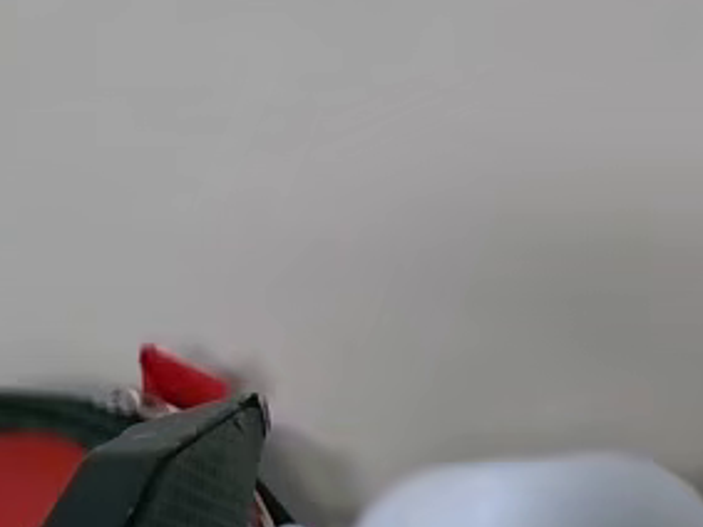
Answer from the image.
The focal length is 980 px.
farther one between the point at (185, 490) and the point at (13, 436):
point at (13, 436)
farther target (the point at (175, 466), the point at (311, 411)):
point at (311, 411)
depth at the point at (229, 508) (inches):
3.7
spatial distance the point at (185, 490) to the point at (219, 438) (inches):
0.4
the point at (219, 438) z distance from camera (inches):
3.7
